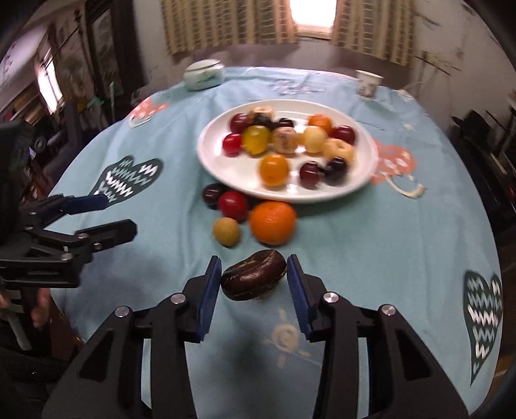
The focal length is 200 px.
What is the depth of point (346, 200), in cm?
22.4
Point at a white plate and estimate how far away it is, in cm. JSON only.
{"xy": [237, 172], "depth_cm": 25.7}
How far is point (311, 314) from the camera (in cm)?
6.7
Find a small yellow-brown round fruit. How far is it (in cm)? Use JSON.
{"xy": [226, 228], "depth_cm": 18.7}
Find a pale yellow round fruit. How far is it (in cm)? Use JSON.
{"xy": [314, 136], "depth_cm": 24.8}
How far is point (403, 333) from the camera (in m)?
0.046
